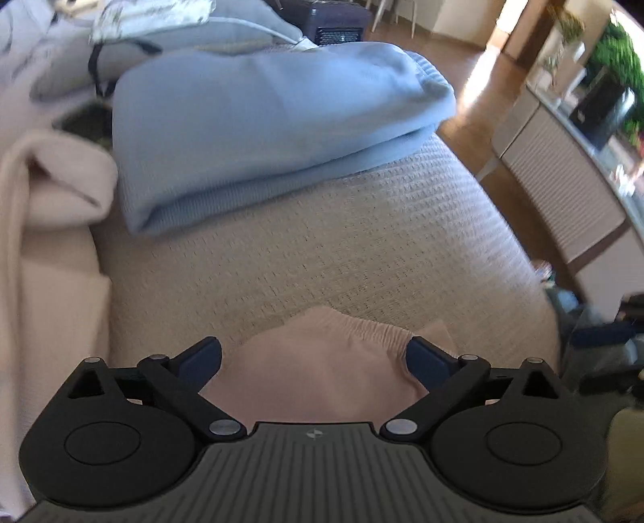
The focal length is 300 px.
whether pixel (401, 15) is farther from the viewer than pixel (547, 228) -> Yes
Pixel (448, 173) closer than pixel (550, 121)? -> Yes
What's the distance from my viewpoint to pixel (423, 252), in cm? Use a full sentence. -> Relative to the camera, pixel (423, 252) sits at a depth of 24.1cm.
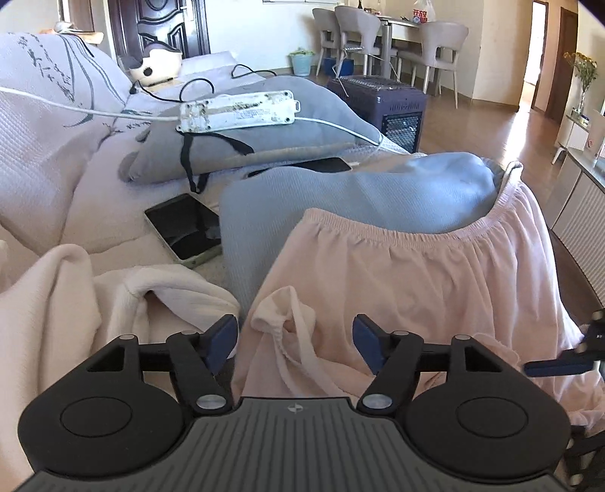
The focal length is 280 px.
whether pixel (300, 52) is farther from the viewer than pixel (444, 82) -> Yes
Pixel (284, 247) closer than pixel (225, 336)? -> No
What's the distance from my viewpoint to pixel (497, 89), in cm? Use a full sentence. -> Relative to the camera, pixel (497, 89) sits at a depth of 217.7cm.
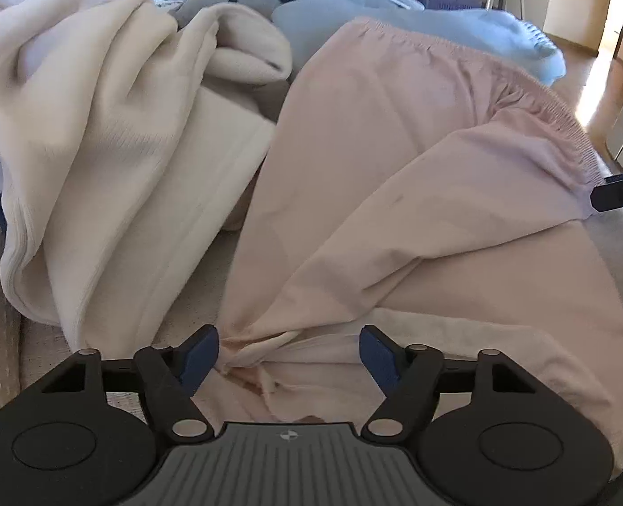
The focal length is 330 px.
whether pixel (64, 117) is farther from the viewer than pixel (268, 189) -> No
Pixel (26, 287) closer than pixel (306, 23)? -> Yes
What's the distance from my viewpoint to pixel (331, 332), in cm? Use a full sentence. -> Relative to the camera, pixel (331, 332) sits at a depth of 16.7cm.
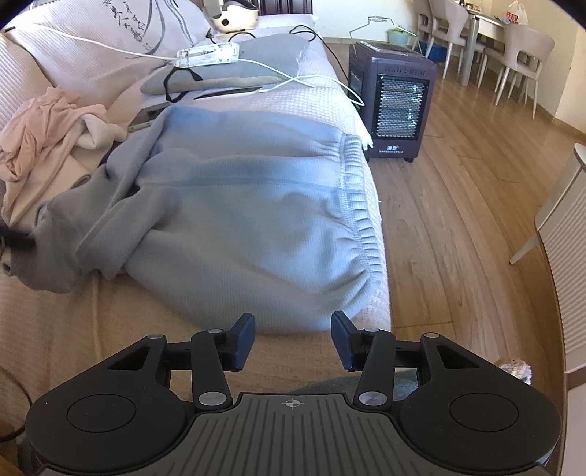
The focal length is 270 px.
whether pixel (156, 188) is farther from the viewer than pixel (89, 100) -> No
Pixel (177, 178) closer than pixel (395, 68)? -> Yes
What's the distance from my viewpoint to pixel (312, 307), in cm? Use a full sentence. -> Relative to the camera, pixel (312, 307) sits at a depth of 20.8cm.
